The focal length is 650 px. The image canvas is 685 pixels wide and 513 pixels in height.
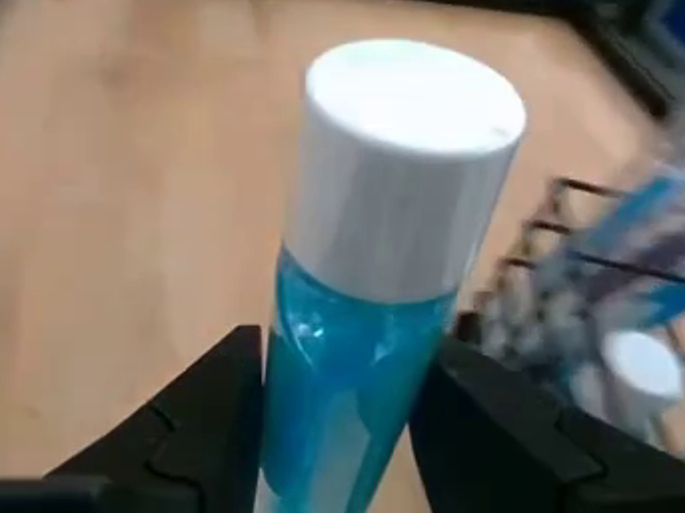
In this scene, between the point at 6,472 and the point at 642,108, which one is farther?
the point at 642,108

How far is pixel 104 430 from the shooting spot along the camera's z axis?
0.775ft

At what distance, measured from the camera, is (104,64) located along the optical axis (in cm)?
38.6

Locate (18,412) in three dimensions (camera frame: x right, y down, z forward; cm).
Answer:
(-12.2, 5.9, 23.0)

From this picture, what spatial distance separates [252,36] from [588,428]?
432mm

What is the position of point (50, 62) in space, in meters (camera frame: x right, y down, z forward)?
(-0.179, -0.119, 0.373)

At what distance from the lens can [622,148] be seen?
0.482 m

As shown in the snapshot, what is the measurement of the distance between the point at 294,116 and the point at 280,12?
0.435 feet

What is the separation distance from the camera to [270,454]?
0.086 m

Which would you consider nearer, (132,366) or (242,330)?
(242,330)

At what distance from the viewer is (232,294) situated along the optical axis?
296 mm

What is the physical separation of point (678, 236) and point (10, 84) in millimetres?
340

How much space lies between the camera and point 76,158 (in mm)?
325

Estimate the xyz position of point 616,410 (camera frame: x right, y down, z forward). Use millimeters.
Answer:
(75, 42, 189)

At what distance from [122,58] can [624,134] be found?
1.190 ft

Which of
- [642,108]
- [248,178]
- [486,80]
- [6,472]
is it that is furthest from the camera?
[642,108]

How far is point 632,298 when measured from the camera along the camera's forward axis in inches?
9.39

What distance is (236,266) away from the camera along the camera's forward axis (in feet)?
1.010

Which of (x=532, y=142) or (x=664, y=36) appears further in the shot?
(x=664, y=36)

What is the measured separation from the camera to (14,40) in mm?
379

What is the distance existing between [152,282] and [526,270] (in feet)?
0.525

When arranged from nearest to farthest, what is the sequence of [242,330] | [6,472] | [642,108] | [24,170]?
[242,330] → [6,472] → [24,170] → [642,108]

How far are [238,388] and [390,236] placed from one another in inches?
1.19
